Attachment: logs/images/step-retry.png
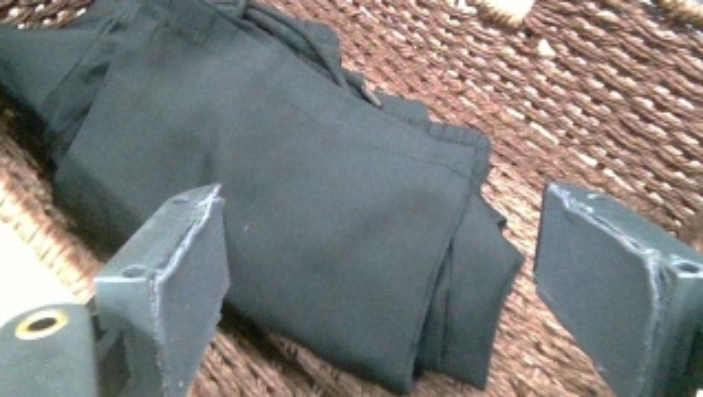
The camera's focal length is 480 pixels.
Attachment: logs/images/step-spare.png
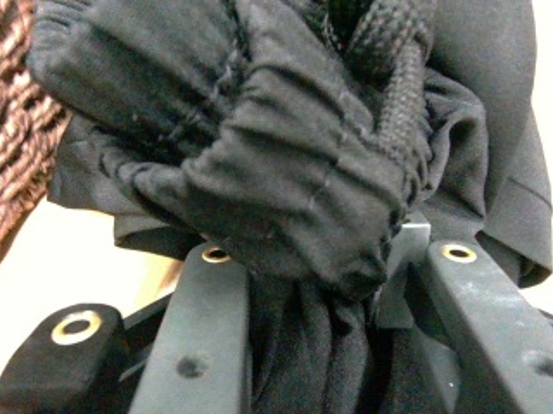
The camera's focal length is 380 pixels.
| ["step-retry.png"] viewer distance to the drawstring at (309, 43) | 25.4 cm. |
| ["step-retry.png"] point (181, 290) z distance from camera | 7.3 cm. |
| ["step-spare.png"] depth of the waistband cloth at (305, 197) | 6.4 cm. |
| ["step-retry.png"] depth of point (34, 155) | 27.2 cm. |
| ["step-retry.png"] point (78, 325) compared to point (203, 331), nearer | Point (78, 325). |
